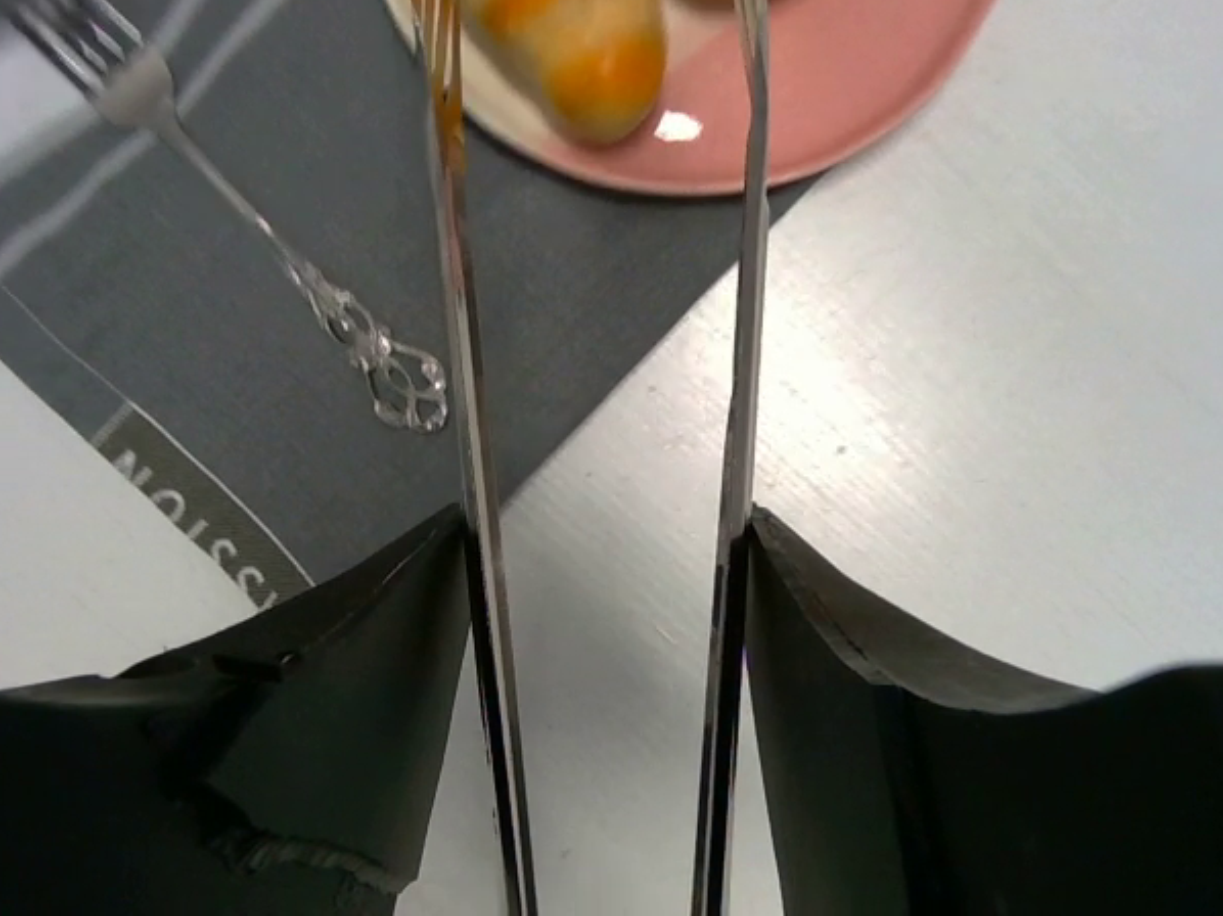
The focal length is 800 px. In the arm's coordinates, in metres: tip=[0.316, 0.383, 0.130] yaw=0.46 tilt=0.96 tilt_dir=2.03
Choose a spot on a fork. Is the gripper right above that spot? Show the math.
Fork: pixel (60, 15)
Where the gripper would land: (622, 512)
Gap right in the picture ≈ -0.183 m
Gap up in the picture ≈ 0.160 m
Picture right, in the arm's axes = (cos(yaw), sin(yaw)) = (cos(0.46), sin(0.46)) = (0.896, 0.444)
Picture up, in the arm's axes = (-sin(yaw), cos(yaw)) = (-0.444, 0.896)
Move = gap right × picture right + gap up × picture up = -0.183 × (0.896, 0.444) + 0.160 × (-0.444, 0.896) = (-0.235, 0.062) m
New position = tip + move = (0.316, 0.383) + (-0.235, 0.062) = (0.081, 0.445) m
Distance to move = √((-0.235)² + 0.062²) = 0.243 m
Lined up (within 0.02 m)? 0.243 ≥ 0.02, so no
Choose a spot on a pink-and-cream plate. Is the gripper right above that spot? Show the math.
Pink-and-cream plate: pixel (874, 31)
Where the gripper would land: (622, 512)
Gap right in the picture ≈ 0.080 m
Gap up in the picture ≈ 0.155 m
Picture right, in the arm's axes = (cos(yaw), sin(yaw)) = (cos(0.46), sin(0.46)) = (0.896, 0.444)
Picture up, in the arm's axes = (-sin(yaw), cos(yaw)) = (-0.444, 0.896)
Move = gap right × picture right + gap up × picture up = 0.080 × (0.896, 0.444) + 0.155 × (-0.444, 0.896) = (0.003, 0.174) m
New position = tip + move = (0.316, 0.383) + (0.003, 0.174) = (0.319, 0.557) m
Distance to move = √(0.003² + 0.174²) = 0.174 m
Lined up (within 0.02 m)? 0.174 ≥ 0.02, so no
